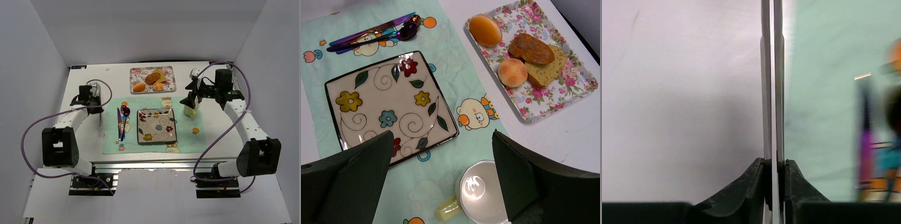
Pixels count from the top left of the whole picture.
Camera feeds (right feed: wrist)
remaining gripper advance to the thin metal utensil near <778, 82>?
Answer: Around 85 millimeters.
